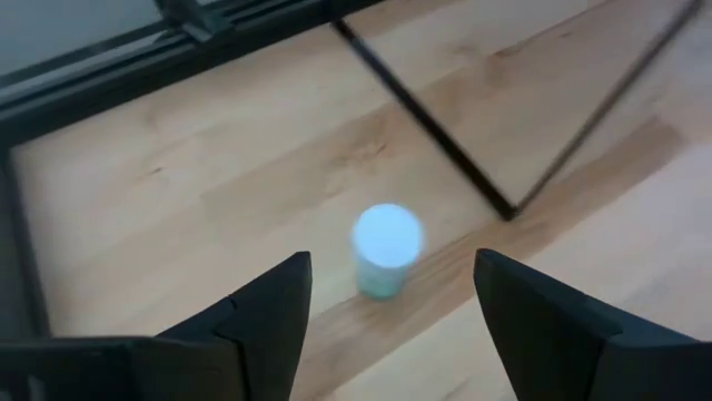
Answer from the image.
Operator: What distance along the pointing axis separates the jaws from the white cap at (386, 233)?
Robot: About 3.5 centimeters, forward only.
